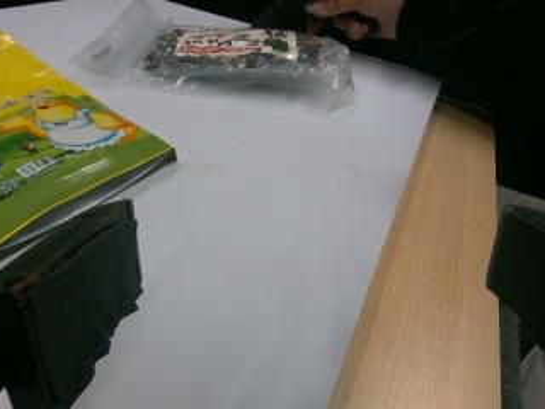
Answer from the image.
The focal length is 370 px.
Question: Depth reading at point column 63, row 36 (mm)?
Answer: roughly 402 mm

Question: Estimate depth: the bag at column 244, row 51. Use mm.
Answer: roughly 367 mm

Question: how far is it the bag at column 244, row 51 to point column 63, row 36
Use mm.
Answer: roughly 204 mm

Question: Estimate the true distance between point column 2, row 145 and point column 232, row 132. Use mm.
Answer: roughly 148 mm

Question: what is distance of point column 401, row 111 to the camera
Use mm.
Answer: roughly 370 mm

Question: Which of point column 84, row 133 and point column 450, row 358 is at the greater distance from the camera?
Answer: point column 84, row 133

